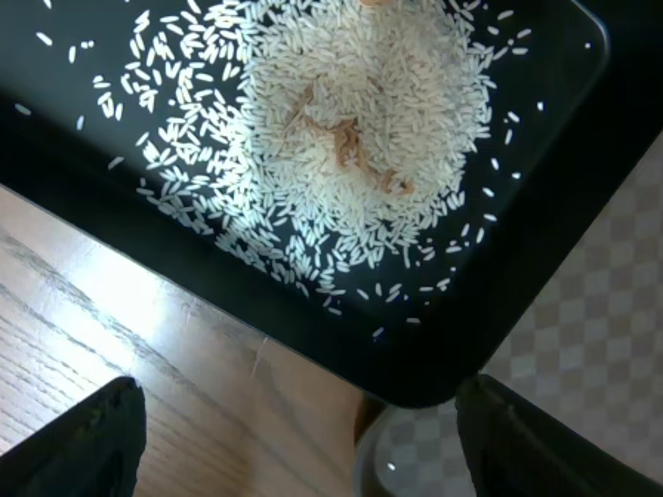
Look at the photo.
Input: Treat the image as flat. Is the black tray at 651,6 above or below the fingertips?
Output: In the image, the black tray at 651,6 is above the fingertips.
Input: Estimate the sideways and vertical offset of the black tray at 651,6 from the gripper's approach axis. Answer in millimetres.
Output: It's 133 millimetres right and 70 millimetres up.
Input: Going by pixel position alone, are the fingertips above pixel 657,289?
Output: No.
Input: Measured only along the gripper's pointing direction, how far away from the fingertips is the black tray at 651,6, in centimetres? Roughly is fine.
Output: The black tray at 651,6: 13 centimetres.
